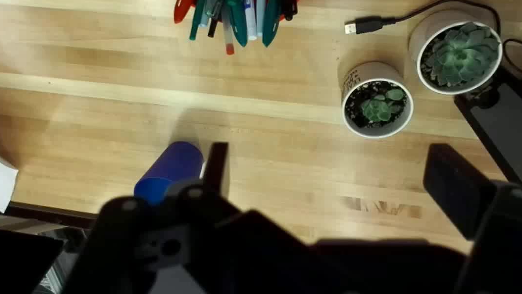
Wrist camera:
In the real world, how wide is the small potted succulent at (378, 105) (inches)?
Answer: 3.1 inches
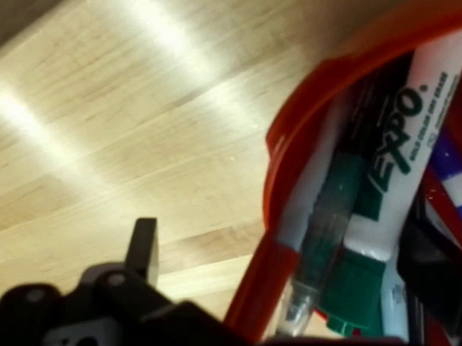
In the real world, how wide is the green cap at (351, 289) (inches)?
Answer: 0.7 inches
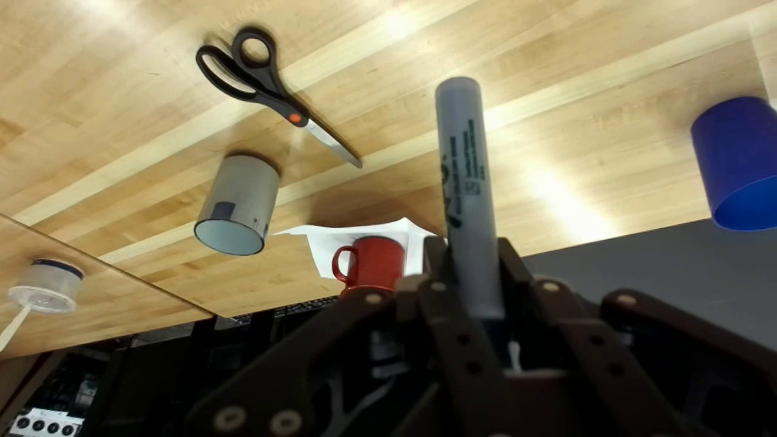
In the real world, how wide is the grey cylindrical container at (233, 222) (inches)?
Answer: 2.6 inches
